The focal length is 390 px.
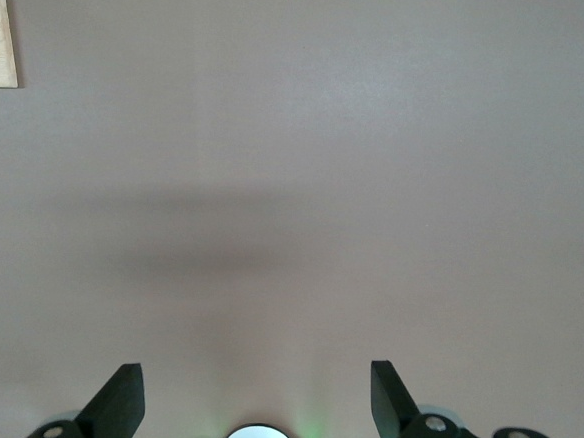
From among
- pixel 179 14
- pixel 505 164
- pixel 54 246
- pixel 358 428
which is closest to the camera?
pixel 179 14

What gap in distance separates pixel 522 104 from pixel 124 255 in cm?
68.0

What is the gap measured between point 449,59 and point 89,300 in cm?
71.0

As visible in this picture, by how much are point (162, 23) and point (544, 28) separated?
55.8 centimetres

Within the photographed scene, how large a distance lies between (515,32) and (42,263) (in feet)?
2.757

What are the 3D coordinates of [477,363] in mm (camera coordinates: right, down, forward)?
(330, 257, 685)

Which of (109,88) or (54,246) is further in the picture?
(54,246)

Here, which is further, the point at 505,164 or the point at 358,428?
the point at 358,428

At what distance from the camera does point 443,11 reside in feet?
1.857

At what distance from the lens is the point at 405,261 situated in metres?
0.647

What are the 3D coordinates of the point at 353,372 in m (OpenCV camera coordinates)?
(0.111, 0.277, 0.693)

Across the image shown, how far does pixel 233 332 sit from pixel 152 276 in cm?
17.2

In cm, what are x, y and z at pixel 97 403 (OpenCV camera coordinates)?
(-6.1, 5.7, 11.7)

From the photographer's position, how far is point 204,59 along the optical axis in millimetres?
585

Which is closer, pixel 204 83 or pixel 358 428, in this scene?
pixel 204 83

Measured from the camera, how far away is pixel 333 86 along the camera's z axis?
590 mm

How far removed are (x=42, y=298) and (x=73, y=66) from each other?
401mm

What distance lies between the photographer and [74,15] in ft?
1.883

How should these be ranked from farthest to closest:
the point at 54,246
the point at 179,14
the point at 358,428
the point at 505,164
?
the point at 358,428 → the point at 54,246 → the point at 505,164 → the point at 179,14

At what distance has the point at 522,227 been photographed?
2.071ft

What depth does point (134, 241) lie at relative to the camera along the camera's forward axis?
64.7 centimetres

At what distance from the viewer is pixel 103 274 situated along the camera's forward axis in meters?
0.660

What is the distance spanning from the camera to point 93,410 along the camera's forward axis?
0.113m
